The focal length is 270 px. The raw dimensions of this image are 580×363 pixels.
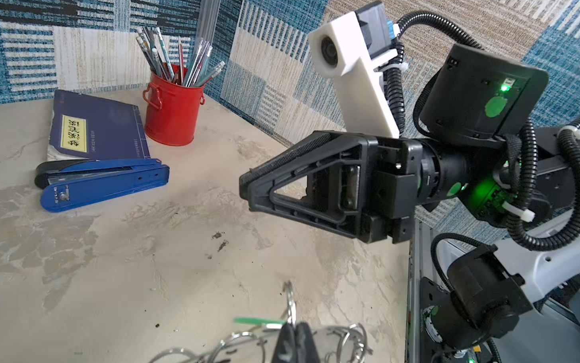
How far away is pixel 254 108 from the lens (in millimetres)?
789

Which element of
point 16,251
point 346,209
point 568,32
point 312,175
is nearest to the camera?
point 346,209

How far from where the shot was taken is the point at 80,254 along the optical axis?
0.305 m

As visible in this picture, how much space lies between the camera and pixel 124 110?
528 mm

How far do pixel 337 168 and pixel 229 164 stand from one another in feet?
1.312

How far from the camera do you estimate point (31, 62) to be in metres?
0.465

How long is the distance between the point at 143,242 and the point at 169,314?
0.324 ft

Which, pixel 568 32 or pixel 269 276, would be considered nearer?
pixel 269 276

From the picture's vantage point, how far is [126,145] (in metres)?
0.454

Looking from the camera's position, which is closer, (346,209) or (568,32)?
(346,209)

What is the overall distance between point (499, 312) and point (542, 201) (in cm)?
17.1

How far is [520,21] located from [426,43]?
0.154 m

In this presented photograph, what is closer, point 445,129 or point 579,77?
point 445,129

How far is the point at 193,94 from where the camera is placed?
0.481 meters

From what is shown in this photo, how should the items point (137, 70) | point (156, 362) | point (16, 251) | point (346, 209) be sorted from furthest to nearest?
point (137, 70)
point (16, 251)
point (156, 362)
point (346, 209)

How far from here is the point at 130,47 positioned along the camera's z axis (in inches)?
23.87

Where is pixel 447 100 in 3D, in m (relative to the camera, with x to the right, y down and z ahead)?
(0.121, -0.058, 0.204)

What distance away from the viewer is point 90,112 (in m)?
0.479

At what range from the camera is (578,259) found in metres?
0.298

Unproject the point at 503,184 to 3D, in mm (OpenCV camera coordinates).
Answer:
(177, 3, 219)

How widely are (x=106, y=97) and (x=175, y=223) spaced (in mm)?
350

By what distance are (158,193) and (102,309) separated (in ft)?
0.589

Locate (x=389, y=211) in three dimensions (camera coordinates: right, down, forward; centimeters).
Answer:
(6.5, 1.8, 17.5)
